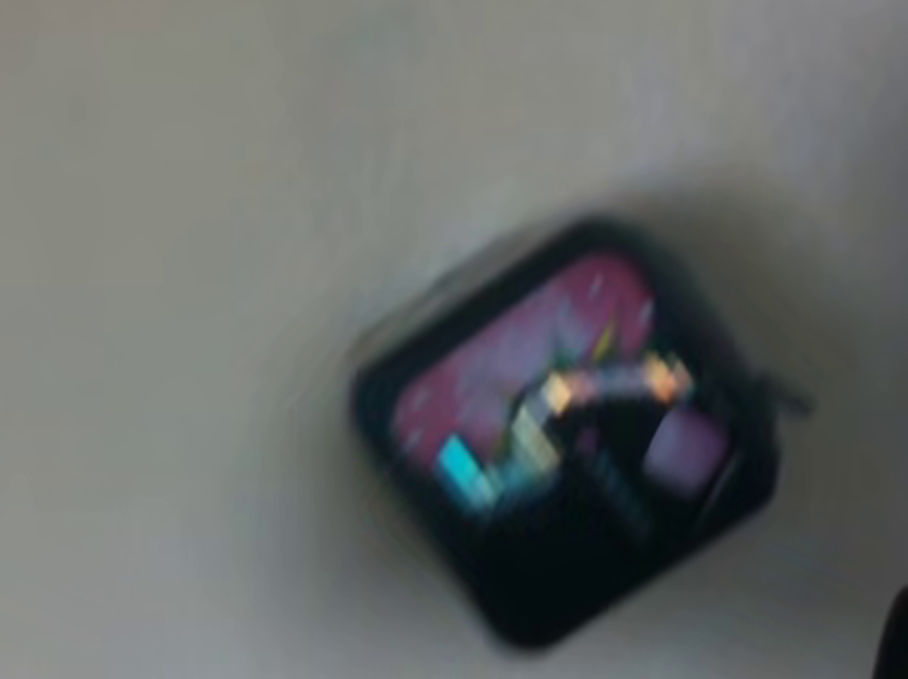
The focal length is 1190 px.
Input: Tell me how wide the pack at 562,424 is.
a: 2.5 cm b: 4.5 cm c: 1.4 cm
Output: b
Input: How far into the scene is the pack at 562,424, counting from the camera?
a: 9.0 cm b: 15.0 cm c: 24.8 cm d: 41.2 cm
Output: b
